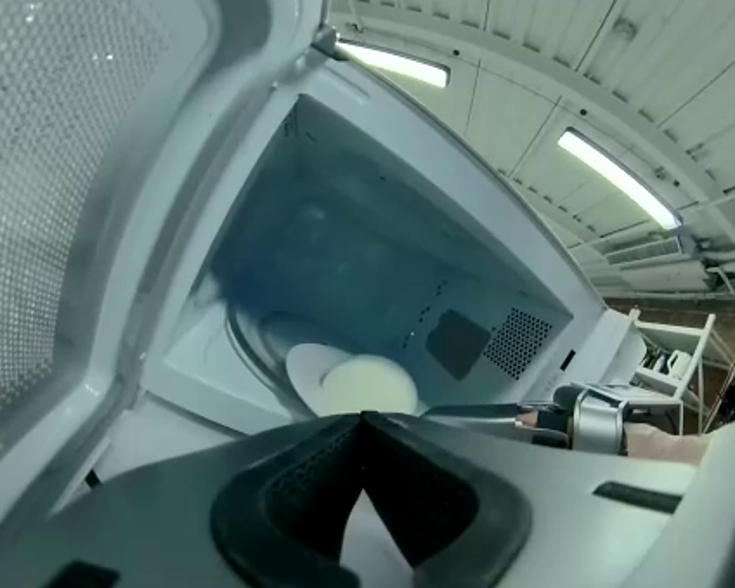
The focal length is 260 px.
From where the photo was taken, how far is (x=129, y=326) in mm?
92

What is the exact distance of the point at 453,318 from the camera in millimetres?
377

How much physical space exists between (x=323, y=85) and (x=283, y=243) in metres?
0.280

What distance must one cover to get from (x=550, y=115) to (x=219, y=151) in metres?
2.867

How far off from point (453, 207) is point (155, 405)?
25.1cm

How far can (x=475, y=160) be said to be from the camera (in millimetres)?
150

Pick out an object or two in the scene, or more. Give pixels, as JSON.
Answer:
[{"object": "white turntable", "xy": [305, 365]}, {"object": "dish", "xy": [368, 389]}]

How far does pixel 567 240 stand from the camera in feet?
11.233

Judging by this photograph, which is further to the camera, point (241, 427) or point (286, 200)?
point (286, 200)

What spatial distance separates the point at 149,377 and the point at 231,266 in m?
0.183

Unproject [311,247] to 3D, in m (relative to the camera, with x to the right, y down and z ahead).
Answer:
(-0.085, -0.071, 0.388)

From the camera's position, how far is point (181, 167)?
0.077 metres

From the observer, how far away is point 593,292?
209mm

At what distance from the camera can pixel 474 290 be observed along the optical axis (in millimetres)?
363

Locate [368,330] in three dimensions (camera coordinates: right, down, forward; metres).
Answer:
(0.002, 0.062, 0.445)

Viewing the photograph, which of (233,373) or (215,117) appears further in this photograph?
(233,373)

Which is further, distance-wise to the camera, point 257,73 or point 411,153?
point 411,153

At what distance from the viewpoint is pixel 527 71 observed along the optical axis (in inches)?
54.44
